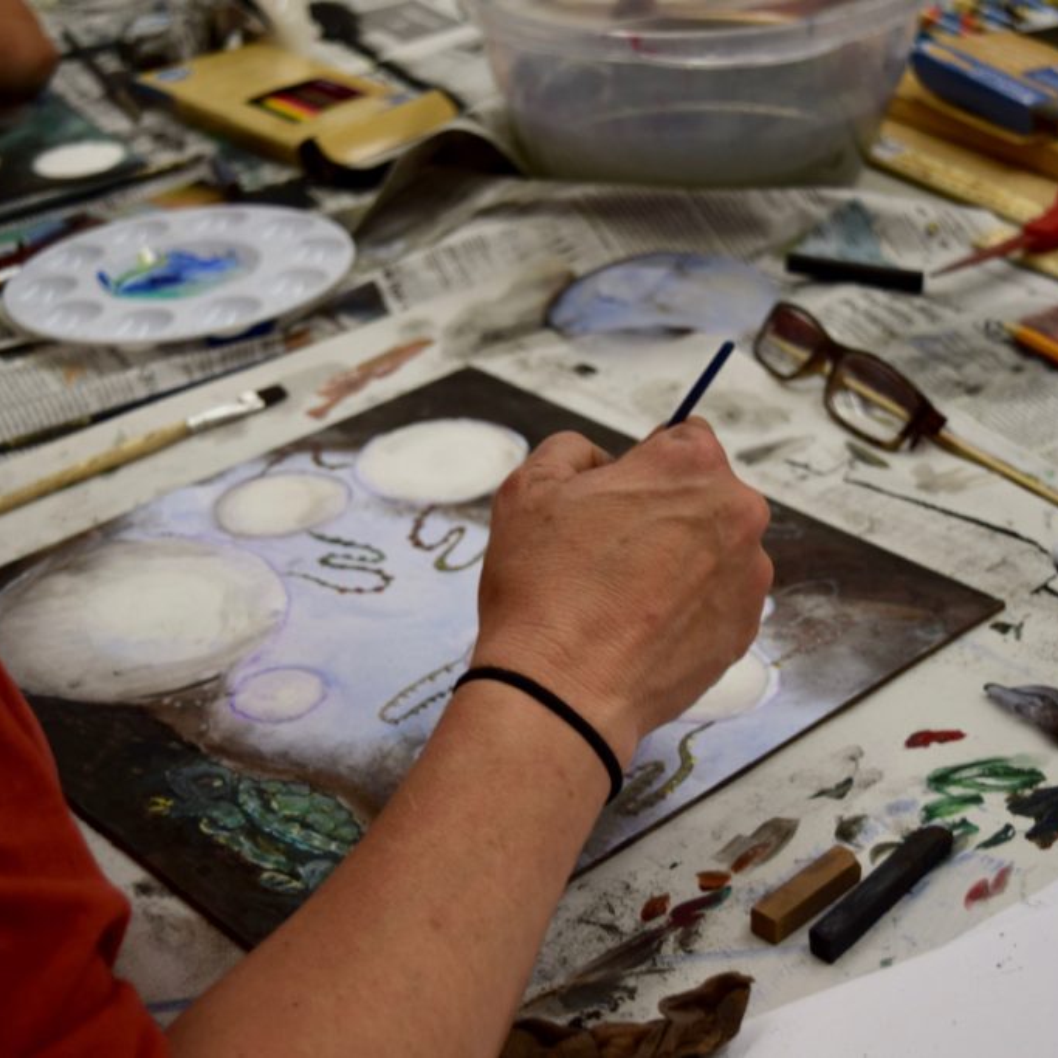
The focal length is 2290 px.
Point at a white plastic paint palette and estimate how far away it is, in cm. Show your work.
Location: (178, 276)
Edge pixels: (6, 302), (353, 248)
Apparent size = √((353 − 6)² + (302 − 248)²) = 351 px
Physical size ≈ 16.0 cm
Depth = focal length × physical size ÷ apparent size = 2290 × 16.0 ÷ 351 = 104.4 cm
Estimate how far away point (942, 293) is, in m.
1.016
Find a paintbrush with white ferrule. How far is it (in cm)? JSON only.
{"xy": [123, 453], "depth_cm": 93.0}
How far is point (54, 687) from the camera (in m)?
0.813
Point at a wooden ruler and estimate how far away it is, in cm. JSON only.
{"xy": [1023, 209], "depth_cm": 107.7}
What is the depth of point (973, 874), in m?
0.737
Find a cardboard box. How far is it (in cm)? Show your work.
Location: (301, 109)
Edge pixels: (138, 79), (453, 118)
Apparent size = √((453 − 138)² + (118 − 79)²) = 317 px
Physical size ≈ 16.4 cm
Depth = focal length × physical size ÷ apparent size = 2290 × 16.4 ÷ 317 = 118.5 cm
